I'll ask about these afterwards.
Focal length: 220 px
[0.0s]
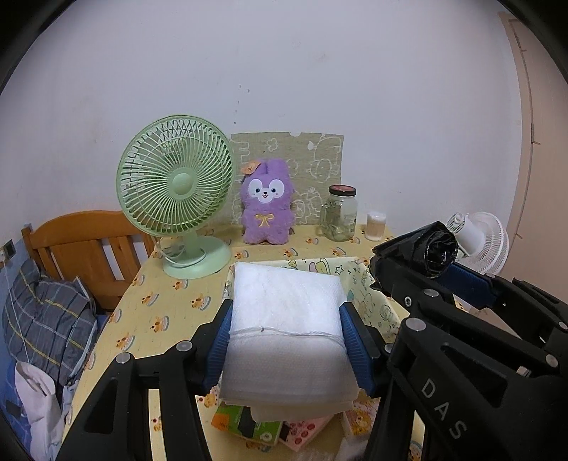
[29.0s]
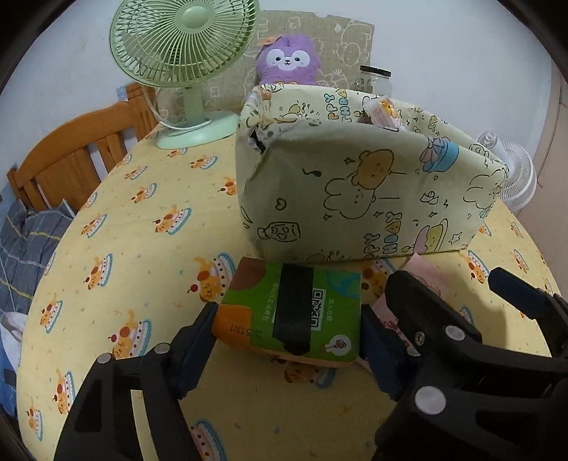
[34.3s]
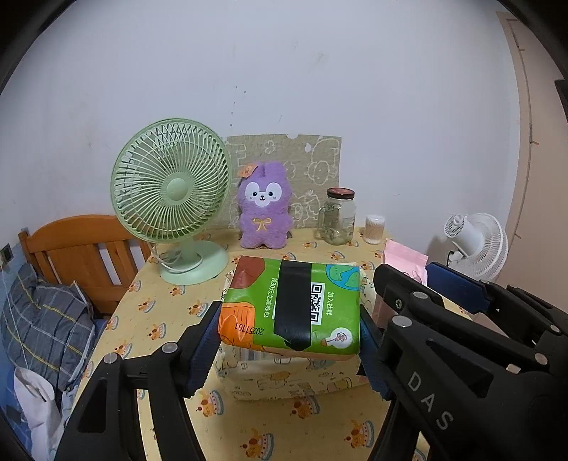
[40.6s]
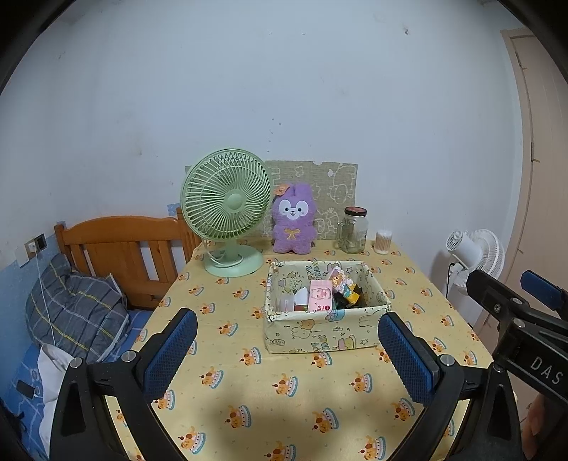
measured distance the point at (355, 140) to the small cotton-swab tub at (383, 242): 13.8 in
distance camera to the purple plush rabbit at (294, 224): 25.5 in
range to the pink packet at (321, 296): 14.1 in
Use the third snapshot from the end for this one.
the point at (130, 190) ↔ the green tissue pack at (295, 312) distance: 10.1 in
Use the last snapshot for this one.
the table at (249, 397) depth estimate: 10.1 in
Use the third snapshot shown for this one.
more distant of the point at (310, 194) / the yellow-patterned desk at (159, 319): The point at (310, 194)
